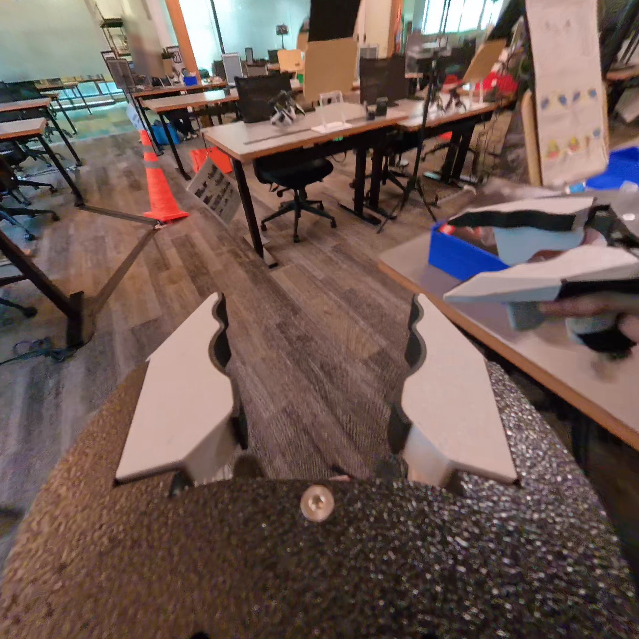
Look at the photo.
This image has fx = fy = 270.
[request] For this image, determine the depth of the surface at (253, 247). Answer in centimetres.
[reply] 225.2 centimetres from the camera.
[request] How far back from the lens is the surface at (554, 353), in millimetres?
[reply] It's about 518 millimetres away.
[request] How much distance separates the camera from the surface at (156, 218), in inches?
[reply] It's about 100.8 inches away.
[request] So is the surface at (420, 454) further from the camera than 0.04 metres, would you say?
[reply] yes
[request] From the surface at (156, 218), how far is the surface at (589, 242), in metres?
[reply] About 3.072 metres apart.
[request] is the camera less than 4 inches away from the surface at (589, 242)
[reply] no
